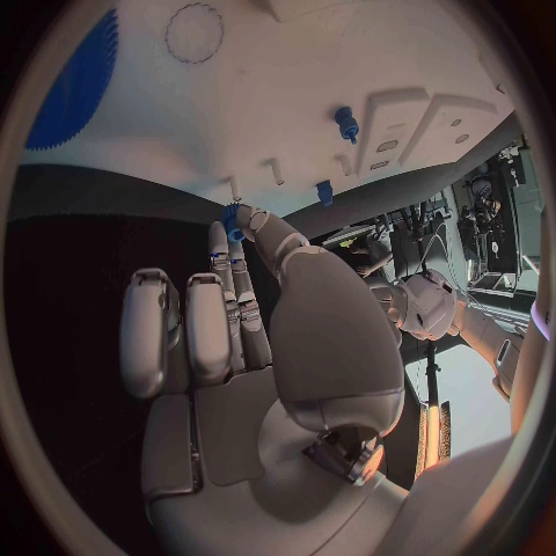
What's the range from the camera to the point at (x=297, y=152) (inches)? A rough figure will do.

5 in

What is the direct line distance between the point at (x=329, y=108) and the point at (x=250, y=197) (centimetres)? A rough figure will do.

12 cm

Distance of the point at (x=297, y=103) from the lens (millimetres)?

74 mm

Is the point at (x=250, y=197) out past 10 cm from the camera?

yes

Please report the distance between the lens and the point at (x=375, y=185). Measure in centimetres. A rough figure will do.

23 cm

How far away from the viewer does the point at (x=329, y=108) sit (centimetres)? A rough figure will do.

8 cm

